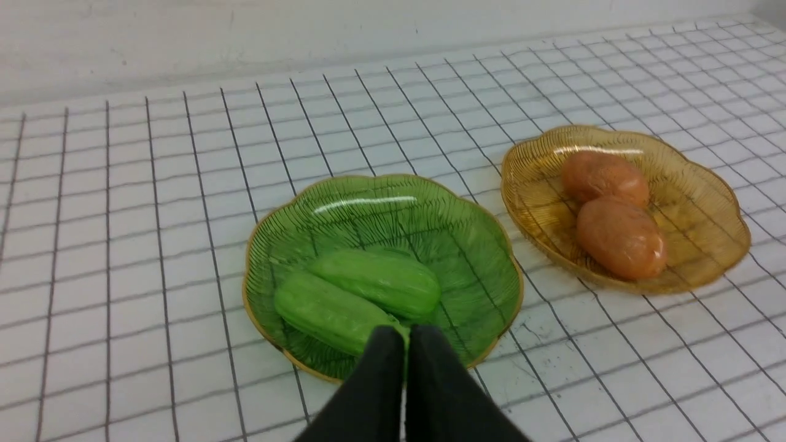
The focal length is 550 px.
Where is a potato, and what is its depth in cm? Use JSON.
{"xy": [618, 232], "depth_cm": 51.5}
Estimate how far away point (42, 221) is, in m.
0.56
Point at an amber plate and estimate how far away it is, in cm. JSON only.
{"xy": [694, 206], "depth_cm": 61.6}
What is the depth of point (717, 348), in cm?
49.7
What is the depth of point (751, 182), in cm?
67.5
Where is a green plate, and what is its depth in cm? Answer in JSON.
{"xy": [391, 210], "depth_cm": 57.6}
